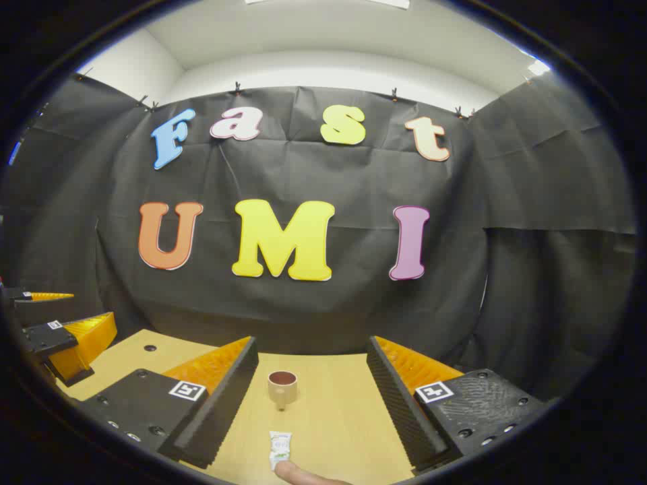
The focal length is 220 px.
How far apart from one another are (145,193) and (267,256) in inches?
21.88

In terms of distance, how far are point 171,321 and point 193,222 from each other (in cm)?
44.3

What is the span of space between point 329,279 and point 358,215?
26.2cm

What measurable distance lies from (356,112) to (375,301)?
2.702ft

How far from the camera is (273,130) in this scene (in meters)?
0.682

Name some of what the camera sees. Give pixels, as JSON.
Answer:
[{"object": "small tan cup", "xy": [282, 386]}, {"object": "small white toothpaste tube", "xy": [280, 448]}]

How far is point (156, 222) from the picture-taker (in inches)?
24.13

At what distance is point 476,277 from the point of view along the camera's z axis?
751 millimetres

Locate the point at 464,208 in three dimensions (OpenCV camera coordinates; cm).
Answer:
(57.6, -16.0, 74.2)

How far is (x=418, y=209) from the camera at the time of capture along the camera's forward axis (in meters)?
0.726

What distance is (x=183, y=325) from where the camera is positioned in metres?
0.642

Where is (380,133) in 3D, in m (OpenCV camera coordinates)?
(0.224, -0.479, 0.717)

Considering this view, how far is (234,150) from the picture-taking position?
668 millimetres

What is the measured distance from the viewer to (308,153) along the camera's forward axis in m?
0.693

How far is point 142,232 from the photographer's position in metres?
0.586
